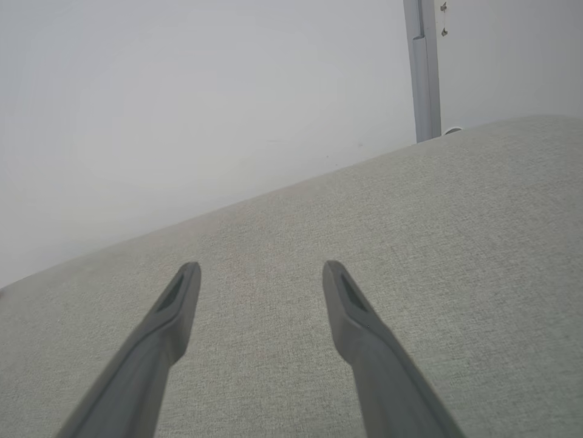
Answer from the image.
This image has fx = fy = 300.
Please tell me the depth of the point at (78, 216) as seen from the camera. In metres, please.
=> That's 0.629 m.
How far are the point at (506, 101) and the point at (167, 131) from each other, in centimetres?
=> About 66.6 cm apart.
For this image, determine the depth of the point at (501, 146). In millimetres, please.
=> Looks like 361 mm.
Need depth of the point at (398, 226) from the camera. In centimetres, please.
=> Its depth is about 30.0 cm.
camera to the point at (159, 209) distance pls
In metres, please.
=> Somewhere near 0.644 m.
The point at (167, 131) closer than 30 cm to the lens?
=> Nope.
